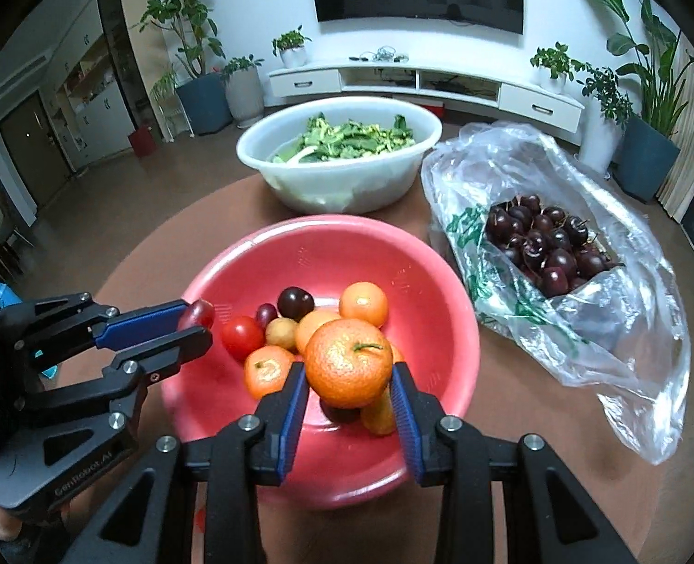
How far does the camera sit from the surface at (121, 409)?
7.6 cm
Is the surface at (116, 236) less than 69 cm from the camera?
no
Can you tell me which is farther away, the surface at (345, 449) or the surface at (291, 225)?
the surface at (291, 225)
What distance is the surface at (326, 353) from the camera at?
10.8 cm
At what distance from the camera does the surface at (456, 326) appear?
14.9 cm
